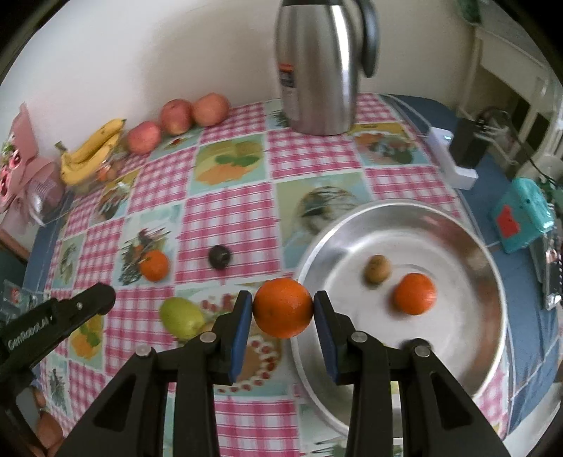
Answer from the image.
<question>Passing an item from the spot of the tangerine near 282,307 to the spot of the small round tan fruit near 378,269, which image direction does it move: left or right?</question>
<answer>Right</answer>
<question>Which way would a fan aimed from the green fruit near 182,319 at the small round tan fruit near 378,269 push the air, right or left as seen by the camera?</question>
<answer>Right</answer>
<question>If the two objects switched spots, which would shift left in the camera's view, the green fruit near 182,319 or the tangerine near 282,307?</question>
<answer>The tangerine</answer>
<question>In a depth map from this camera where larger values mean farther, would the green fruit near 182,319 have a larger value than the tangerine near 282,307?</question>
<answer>Yes</answer>
